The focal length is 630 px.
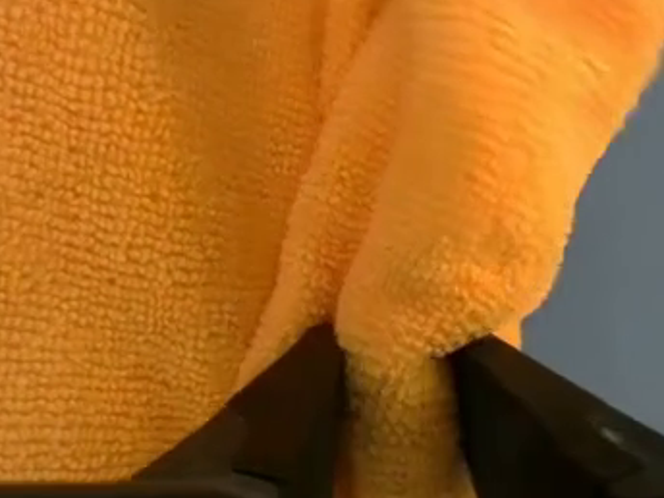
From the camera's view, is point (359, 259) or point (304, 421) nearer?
point (304, 421)

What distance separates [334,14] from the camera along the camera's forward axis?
122 mm

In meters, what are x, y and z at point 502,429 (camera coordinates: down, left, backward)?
(0.024, -0.022, -0.081)

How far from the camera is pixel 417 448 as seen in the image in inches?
3.71

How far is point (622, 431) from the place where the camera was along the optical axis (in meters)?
0.068

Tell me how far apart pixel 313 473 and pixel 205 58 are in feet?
0.260

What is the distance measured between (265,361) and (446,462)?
1.33 inches

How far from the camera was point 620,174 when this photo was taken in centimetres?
17.8

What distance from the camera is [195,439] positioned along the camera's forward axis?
0.068 m

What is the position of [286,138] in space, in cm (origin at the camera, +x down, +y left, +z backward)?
(-2.2, 0.9, -12.3)

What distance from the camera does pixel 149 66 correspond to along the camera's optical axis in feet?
0.368

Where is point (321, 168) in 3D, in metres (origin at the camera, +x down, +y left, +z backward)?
(-0.014, 0.002, -0.109)

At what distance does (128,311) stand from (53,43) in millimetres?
47

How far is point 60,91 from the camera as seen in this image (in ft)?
0.346

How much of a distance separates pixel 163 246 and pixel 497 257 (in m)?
0.060

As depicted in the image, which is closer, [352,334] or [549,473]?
[549,473]

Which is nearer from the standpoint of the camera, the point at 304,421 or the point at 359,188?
the point at 304,421

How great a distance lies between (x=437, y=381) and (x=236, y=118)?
63 mm

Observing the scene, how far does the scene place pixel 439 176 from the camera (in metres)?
0.094

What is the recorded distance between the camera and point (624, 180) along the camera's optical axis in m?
0.179
